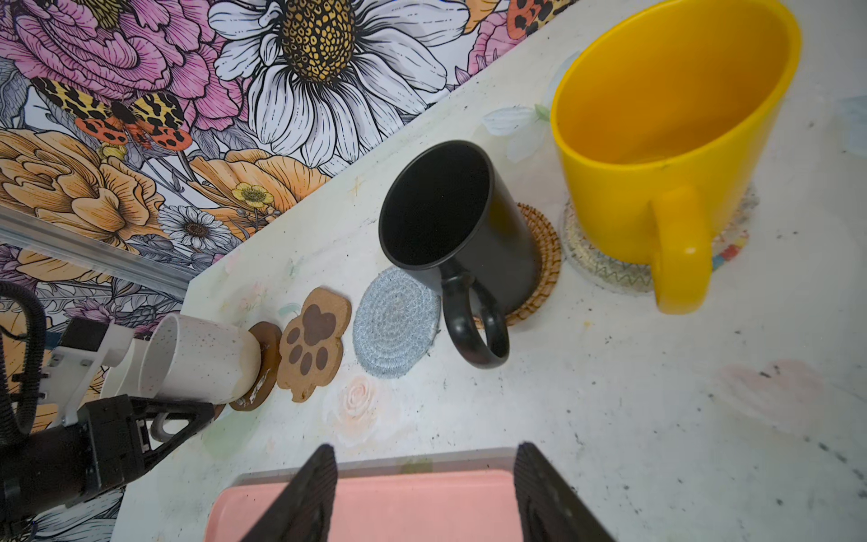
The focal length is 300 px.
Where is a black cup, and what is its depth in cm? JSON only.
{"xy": [440, 193], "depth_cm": 21.8}
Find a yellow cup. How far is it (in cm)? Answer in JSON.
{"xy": [669, 95], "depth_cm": 16.1}
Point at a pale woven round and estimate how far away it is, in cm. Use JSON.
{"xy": [395, 324], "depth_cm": 29.3}
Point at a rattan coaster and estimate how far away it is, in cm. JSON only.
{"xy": [543, 232], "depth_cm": 23.9}
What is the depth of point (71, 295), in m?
0.578
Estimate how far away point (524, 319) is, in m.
0.229
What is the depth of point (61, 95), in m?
0.380
